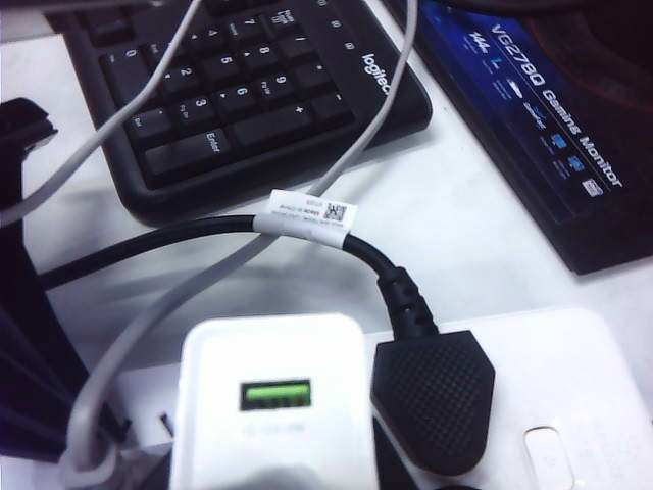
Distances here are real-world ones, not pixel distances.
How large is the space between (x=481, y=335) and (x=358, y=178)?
0.10 meters

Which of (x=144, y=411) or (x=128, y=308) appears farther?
(x=128, y=308)

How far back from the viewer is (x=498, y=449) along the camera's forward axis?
5.15 inches

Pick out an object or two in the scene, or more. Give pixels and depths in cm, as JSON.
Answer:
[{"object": "small white rectangular charger block", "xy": [270, 409], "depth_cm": 7.7}, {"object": "flat white power strip", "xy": [571, 379], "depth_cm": 14.8}]

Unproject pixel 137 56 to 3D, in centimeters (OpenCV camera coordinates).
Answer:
(-9.2, -8.8, 21.9)

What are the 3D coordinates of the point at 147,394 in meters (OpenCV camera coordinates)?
(-0.056, 0.046, 0.140)

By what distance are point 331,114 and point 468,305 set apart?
0.347 feet

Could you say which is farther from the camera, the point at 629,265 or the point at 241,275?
the point at 629,265

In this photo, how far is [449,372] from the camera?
127mm

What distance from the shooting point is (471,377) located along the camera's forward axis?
126 millimetres

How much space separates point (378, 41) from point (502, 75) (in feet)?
0.24

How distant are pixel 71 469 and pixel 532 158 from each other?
0.23 m

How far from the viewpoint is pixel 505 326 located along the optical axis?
15.5 cm

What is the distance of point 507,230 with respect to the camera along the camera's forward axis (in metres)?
0.22

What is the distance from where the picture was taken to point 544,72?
0.26m

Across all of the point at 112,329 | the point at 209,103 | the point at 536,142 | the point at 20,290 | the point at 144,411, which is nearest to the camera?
the point at 20,290

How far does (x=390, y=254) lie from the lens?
0.21 m

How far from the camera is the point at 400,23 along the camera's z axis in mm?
274
